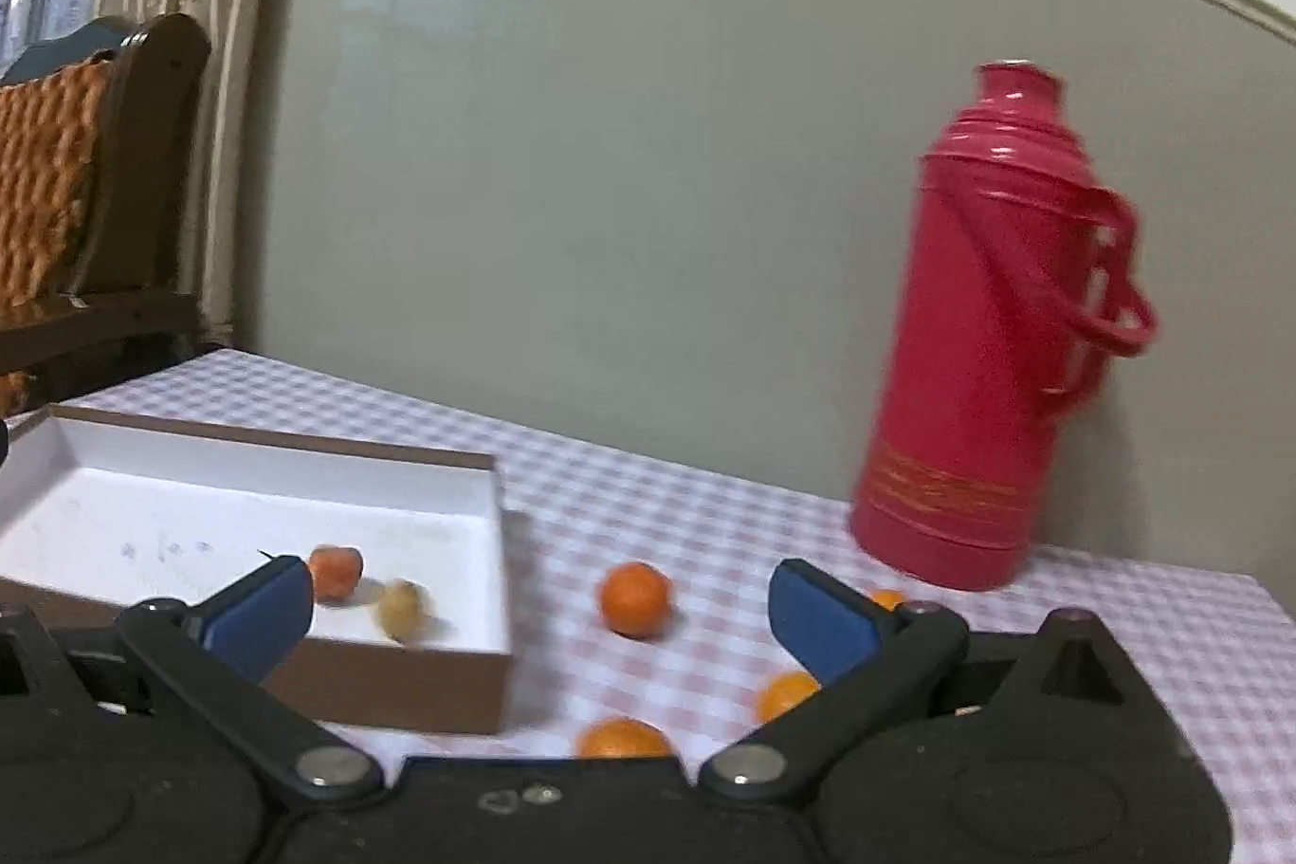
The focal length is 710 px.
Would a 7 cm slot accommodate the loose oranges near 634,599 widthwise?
Yes

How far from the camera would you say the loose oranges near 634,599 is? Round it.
35 cm

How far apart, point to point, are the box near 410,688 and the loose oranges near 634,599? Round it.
13 cm

